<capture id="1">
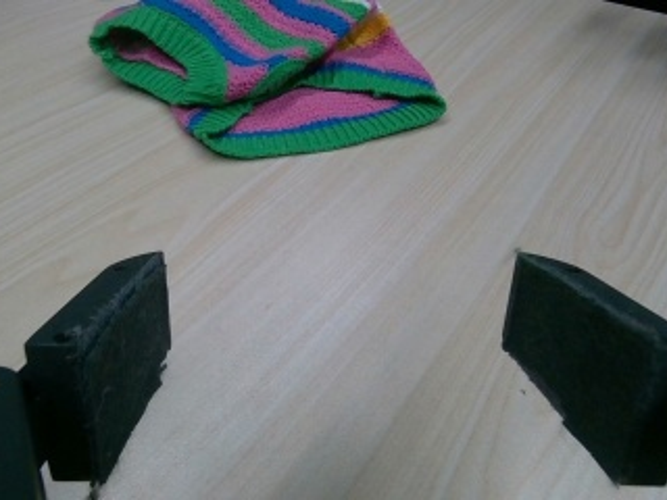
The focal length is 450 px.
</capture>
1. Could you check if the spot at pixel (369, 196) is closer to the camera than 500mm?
Yep
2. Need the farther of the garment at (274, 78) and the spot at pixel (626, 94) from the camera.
The spot at pixel (626, 94)
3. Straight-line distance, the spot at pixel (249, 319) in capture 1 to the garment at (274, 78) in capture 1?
156mm
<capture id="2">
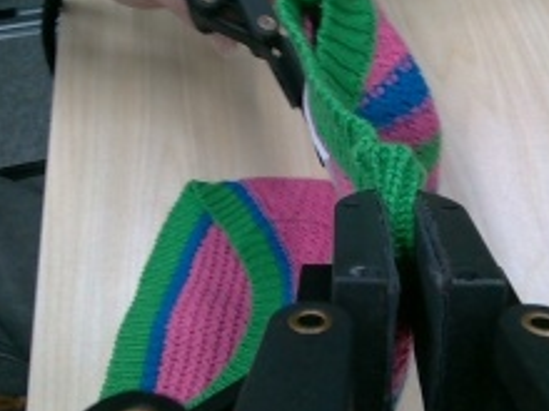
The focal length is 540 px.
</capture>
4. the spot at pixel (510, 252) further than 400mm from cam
Nope
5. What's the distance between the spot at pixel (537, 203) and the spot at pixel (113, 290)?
223mm
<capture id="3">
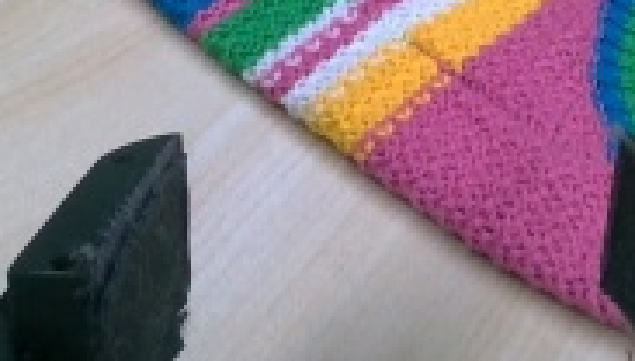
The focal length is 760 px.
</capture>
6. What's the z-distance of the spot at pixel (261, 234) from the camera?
154mm
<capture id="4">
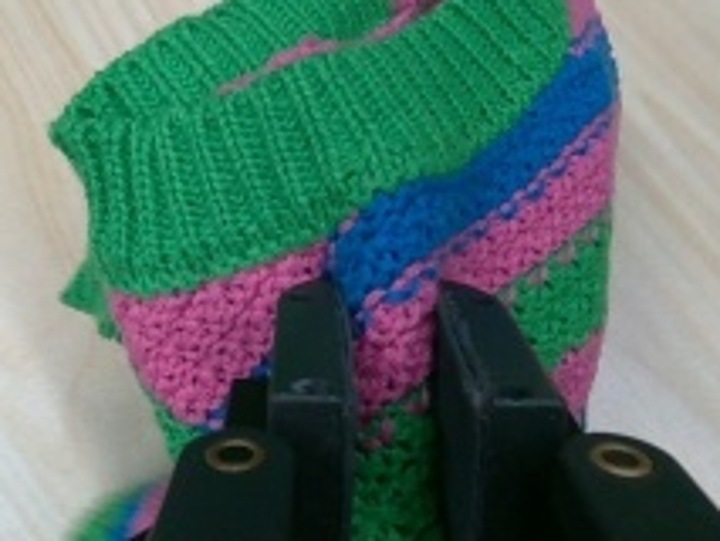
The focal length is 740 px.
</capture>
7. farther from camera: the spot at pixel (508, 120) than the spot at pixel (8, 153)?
Nope
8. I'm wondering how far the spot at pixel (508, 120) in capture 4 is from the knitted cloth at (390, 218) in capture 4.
27mm
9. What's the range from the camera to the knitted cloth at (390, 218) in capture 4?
94mm
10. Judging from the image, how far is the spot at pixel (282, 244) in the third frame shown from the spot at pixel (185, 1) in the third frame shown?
64mm
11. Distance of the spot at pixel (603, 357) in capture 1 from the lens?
73mm
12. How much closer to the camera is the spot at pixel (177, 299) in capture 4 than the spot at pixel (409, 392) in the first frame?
69mm
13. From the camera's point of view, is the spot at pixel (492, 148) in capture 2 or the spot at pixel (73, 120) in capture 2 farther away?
The spot at pixel (73, 120) in capture 2
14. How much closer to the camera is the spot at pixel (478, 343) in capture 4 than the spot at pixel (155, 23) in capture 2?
290mm
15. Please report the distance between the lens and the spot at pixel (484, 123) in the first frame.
281mm
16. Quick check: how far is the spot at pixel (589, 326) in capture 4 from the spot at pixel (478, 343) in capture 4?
53mm
